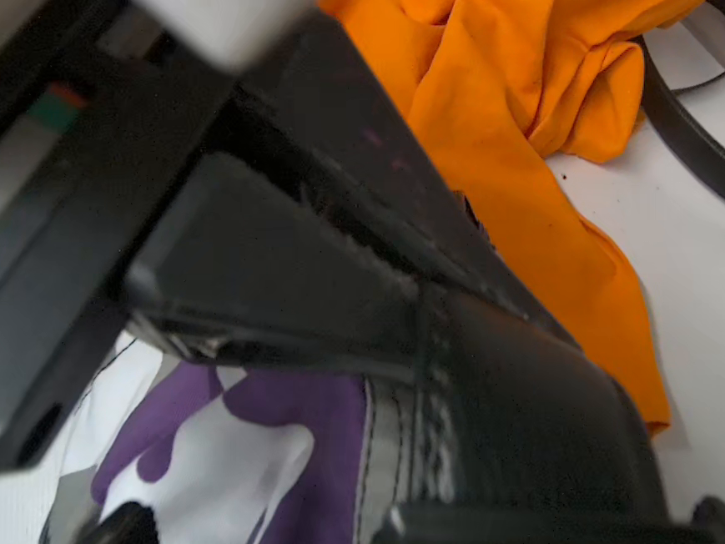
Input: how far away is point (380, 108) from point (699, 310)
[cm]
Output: 41.5
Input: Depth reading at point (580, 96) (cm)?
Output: 44.6
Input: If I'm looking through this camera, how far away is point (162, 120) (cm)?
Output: 7.9
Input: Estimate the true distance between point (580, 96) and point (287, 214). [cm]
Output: 43.3
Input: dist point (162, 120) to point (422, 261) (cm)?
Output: 4.4
